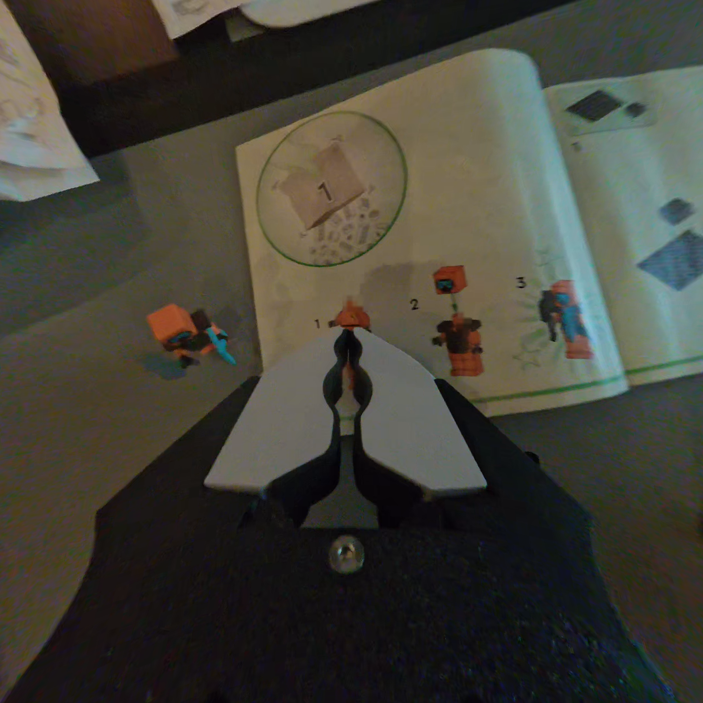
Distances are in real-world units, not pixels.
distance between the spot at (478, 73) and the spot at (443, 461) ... 7 in.
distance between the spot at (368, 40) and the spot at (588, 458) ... 11 in.
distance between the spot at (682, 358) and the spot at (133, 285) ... 12 in.
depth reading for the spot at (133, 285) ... 7 in.
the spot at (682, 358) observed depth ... 6 in.
